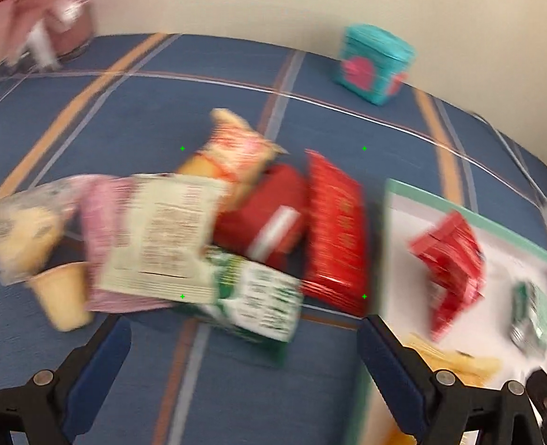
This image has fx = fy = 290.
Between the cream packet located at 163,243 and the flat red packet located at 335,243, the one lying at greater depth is the flat red packet.
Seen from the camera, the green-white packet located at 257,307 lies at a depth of 16 centimeters.
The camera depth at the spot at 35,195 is 13 centimeters.
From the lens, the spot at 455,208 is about 23 centimeters away.
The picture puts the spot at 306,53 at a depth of 39 centimeters.
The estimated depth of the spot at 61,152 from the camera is 23 centimeters.
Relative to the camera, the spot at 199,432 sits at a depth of 13 centimeters.
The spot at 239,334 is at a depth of 16 centimeters.
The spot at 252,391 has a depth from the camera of 15 centimeters.
